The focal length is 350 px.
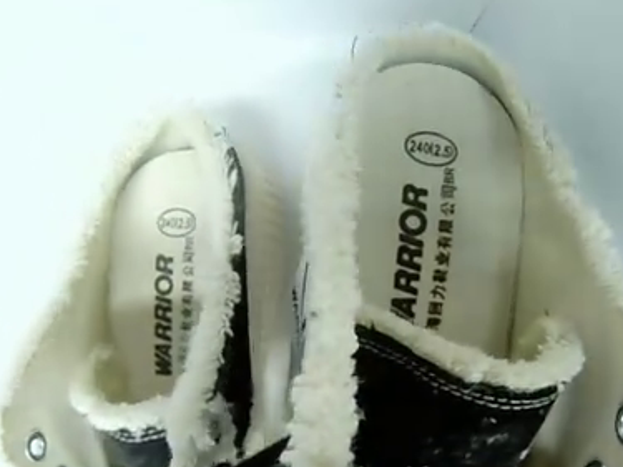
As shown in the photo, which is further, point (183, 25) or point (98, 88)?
point (98, 88)

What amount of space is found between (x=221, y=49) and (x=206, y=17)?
0.025 metres

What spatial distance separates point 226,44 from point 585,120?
210mm

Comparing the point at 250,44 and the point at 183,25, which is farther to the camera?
the point at 250,44

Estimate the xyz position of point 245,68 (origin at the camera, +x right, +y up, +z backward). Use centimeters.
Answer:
(-3.3, 8.7, -16.6)

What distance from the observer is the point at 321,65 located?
165 mm

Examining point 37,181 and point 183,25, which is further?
point 37,181

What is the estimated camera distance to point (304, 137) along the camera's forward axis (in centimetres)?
15.9

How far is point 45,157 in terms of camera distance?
0.166 meters

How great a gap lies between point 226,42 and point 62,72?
9.0 cm

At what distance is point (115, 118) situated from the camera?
0.166m

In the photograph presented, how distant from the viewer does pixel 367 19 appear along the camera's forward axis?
0.159m

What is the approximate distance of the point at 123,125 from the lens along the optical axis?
165mm

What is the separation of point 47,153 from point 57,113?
0.026 meters

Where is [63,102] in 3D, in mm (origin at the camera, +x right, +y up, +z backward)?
(-146, 89, -164)

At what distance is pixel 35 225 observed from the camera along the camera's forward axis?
0.530ft

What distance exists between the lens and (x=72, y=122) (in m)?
0.168

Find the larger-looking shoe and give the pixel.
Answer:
(472, 268)
